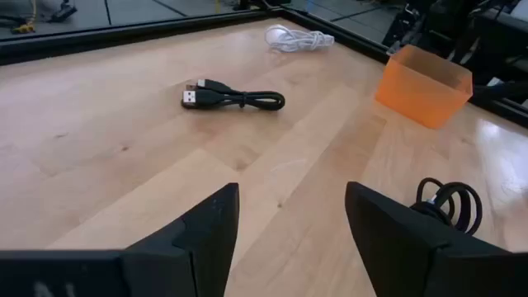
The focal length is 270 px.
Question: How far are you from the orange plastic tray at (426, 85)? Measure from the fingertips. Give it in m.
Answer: ~0.374m.

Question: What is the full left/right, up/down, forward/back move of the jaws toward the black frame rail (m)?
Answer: Left: 0.264m, up: 0.062m, forward: 0.203m.

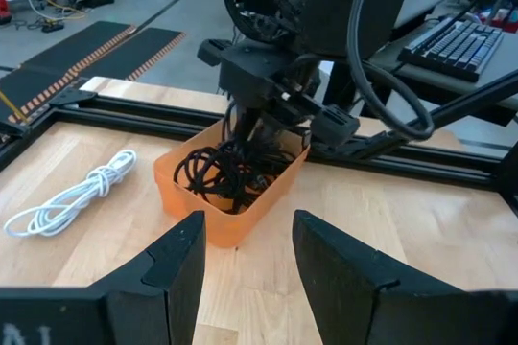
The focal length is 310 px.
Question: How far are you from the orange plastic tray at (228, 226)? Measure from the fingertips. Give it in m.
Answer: ~0.216m.

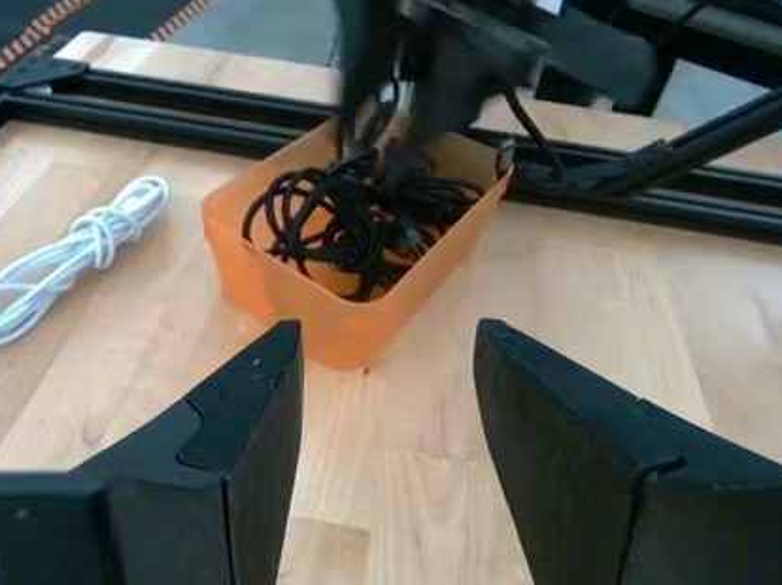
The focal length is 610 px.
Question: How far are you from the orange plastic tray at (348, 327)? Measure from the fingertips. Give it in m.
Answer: ~0.211m.

